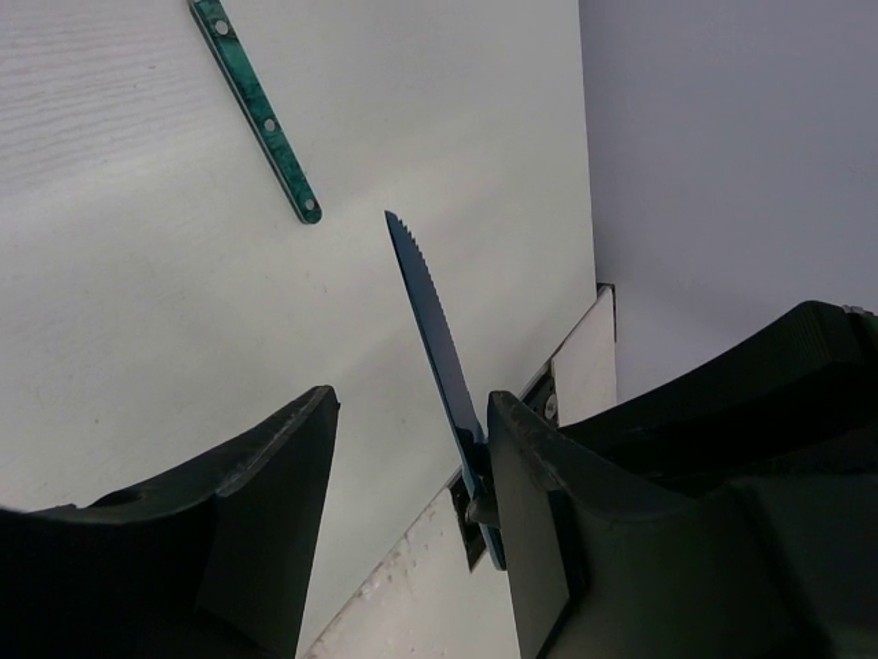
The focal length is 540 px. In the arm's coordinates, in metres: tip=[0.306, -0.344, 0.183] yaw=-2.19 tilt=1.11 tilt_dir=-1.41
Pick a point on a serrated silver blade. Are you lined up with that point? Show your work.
Serrated silver blade: at (456, 405)
Going straight down, the gripper lands at: (134, 333)
Offset right in the picture ≈ 0.018 m
Offset up in the picture ≈ -0.006 m
Picture right, in the arm's axes = (cos(yaw), sin(yaw)) = (cos(-2.19), sin(-2.19)) = (-0.580, -0.814)
Picture up, in the arm's axes = (-sin(yaw), cos(yaw)) = (0.814, -0.580)
Move = offset right * picture right + offset up * picture up = 0.018 * (-0.580, -0.814) + (-0.006) * (0.814, -0.580) = (-0.015, -0.011) m
Target = tip + move = (0.306, -0.344) + (-0.015, -0.011) = (0.291, -0.355) m
Length of the move = sqrt((-0.015)^2 + (-0.011)^2) = 0.019 m
Lined up (within 0.02 m)? 0.019 < 0.02, so yes
